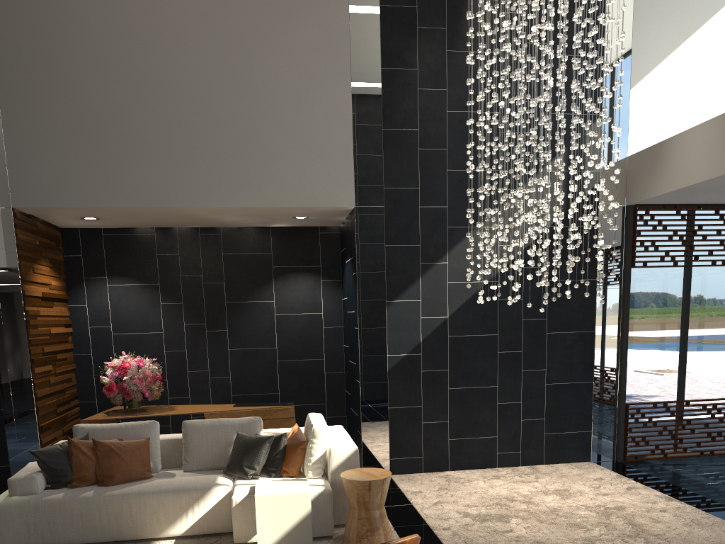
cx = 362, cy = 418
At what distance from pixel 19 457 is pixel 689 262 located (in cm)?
731

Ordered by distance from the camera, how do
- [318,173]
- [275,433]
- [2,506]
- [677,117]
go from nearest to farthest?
[2,506] → [275,433] → [318,173] → [677,117]

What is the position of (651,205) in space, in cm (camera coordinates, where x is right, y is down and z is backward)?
(308, -227, -652)

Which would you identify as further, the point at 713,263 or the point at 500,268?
the point at 713,263

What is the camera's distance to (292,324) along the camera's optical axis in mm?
7476

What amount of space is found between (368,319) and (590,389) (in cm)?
263

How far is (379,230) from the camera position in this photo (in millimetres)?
6190

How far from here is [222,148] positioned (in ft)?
19.2

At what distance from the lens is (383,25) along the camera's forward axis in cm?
589

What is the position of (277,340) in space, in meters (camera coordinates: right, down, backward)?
(-1.05, -0.96, -7.48)

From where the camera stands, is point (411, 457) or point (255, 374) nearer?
point (411, 457)

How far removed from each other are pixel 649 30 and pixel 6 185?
6.53 m

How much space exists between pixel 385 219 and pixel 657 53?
11.0 feet

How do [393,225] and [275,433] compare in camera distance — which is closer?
[275,433]

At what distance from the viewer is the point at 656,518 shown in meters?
5.00

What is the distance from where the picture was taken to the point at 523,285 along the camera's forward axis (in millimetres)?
6511

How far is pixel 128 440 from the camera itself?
523 cm

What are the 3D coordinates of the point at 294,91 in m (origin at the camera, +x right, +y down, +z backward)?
(-0.66, -3.14, -5.86)

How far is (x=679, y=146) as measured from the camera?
18.6 ft

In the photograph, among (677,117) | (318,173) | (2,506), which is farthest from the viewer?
(677,117)

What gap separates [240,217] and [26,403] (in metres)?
2.87

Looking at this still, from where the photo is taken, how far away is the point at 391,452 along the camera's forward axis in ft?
21.6

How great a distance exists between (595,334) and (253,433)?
12.8ft
